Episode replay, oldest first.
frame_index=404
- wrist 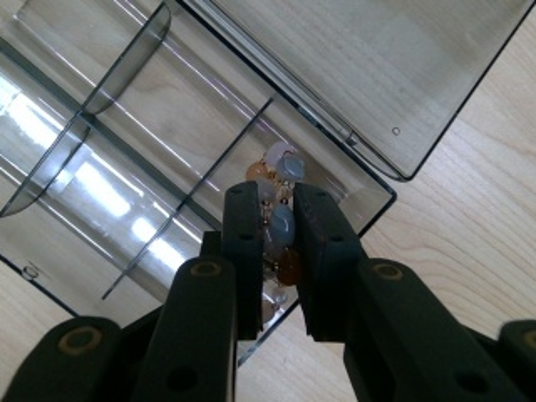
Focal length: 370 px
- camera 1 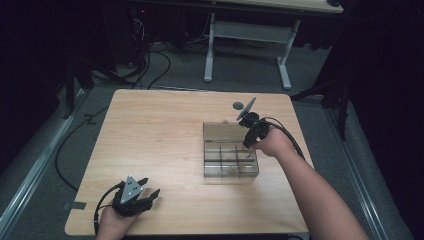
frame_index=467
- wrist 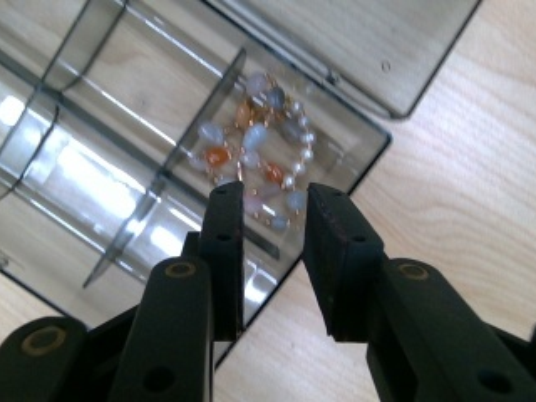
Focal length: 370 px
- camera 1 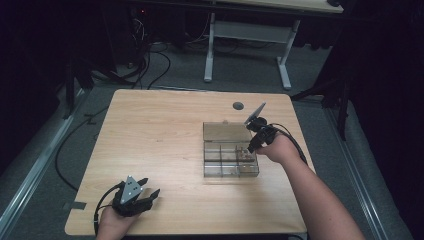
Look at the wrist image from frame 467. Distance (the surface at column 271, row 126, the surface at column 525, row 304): 0.148 meters.
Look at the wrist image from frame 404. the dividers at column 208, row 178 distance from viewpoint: 0.181 meters.
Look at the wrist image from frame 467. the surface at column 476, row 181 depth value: 0.172 meters.
